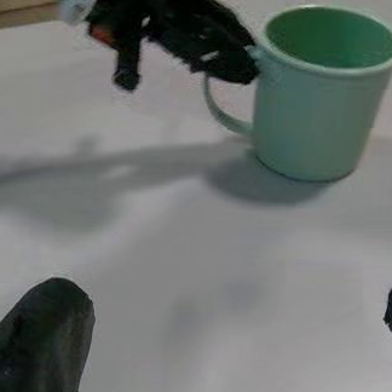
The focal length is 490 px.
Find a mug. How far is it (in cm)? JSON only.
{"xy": [319, 93], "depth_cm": 27.9}
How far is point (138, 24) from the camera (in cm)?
26.4
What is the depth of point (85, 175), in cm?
33.0
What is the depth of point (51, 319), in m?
0.081
